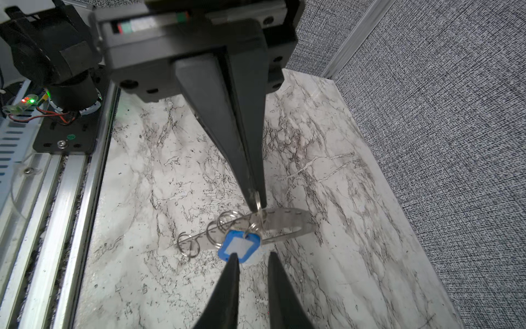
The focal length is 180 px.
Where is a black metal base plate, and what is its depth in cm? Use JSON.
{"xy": [79, 134], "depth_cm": 30.5}
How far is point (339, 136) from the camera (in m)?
0.584
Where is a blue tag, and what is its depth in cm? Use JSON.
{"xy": [236, 244], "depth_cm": 12.4}
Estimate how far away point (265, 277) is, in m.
0.311
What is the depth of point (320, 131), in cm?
56.3
